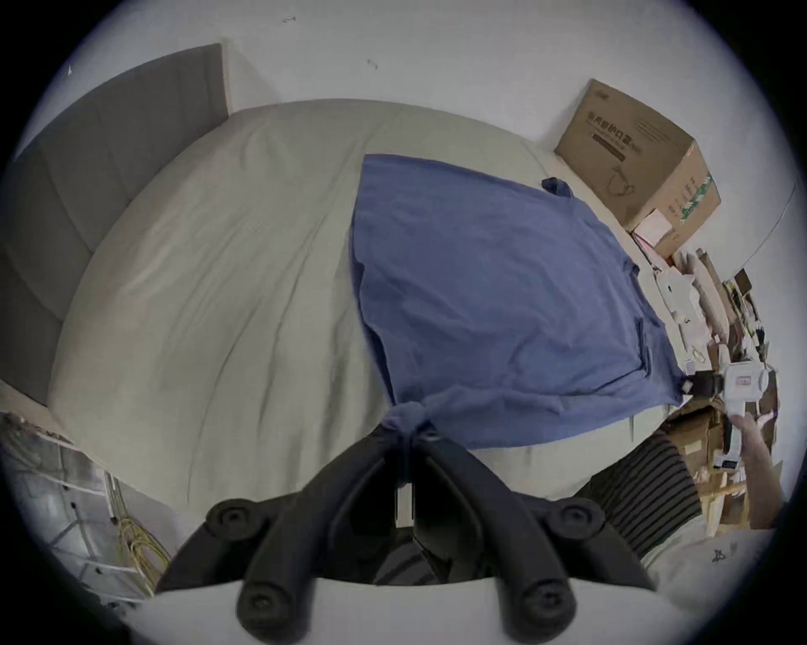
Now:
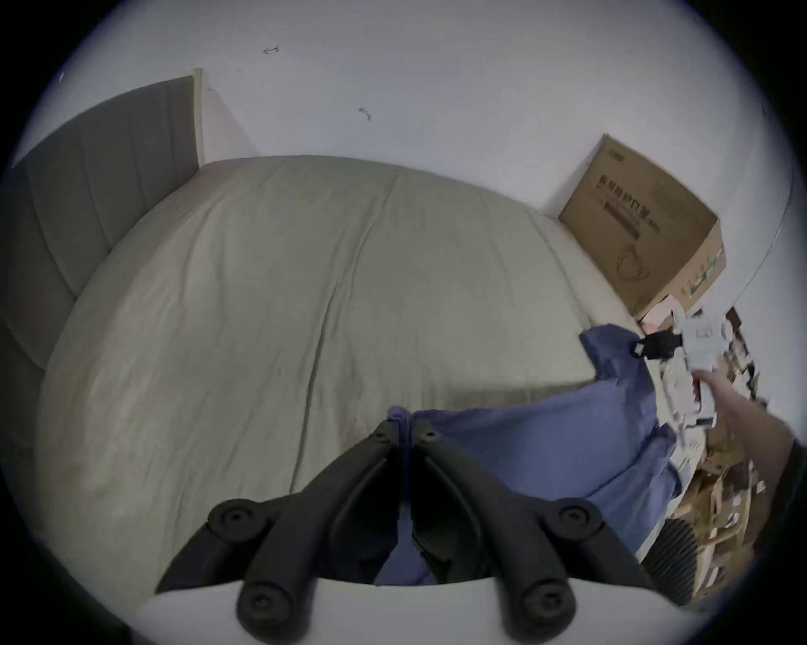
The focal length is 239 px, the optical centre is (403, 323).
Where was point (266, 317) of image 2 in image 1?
[309, 165]
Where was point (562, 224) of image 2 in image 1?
[556, 155]
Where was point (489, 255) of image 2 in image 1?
[476, 151]
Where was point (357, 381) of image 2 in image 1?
[372, 186]
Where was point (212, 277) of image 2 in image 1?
[265, 155]
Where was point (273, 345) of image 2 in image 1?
[315, 174]
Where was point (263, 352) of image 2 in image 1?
[308, 177]
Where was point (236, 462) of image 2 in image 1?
[280, 222]
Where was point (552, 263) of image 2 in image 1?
[537, 168]
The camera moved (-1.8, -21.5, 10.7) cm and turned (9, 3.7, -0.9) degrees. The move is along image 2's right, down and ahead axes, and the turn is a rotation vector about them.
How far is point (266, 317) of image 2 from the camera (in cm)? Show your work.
In image 1: (309, 165)
Lens distortion: too large to triangulate
Estimated depth ≈ 25.5 cm
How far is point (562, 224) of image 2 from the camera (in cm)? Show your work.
In image 1: (556, 155)
Lens distortion: too large to triangulate
Estimated depth ≈ 86.8 cm
